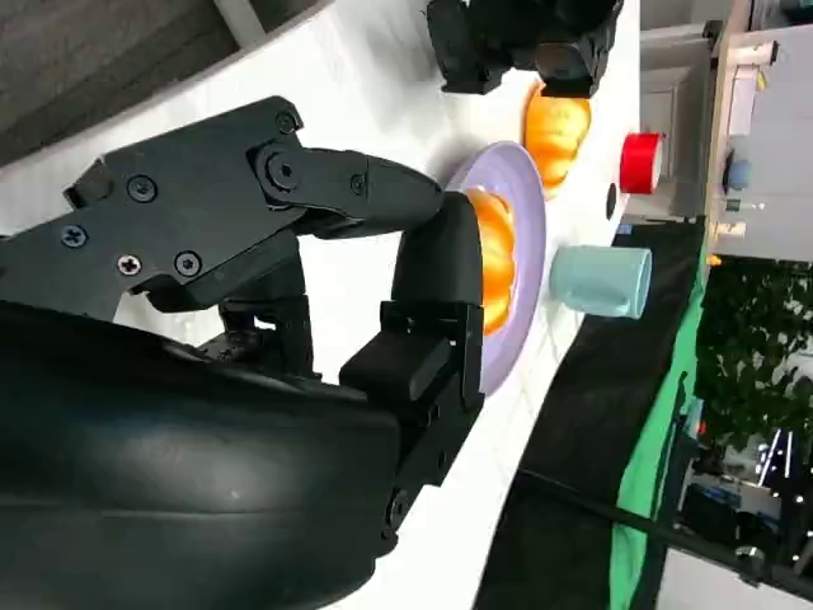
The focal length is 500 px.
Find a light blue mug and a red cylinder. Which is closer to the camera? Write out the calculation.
Light blue mug: pixel (600, 284), depth ≈ 53.1 cm
Red cylinder: pixel (642, 162), depth ≈ 75.0 cm
Comparison: 53.1 < 75.0
Answer: light blue mug
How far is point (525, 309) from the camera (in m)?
0.453
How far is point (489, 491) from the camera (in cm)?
52.5
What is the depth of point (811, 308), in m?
3.771
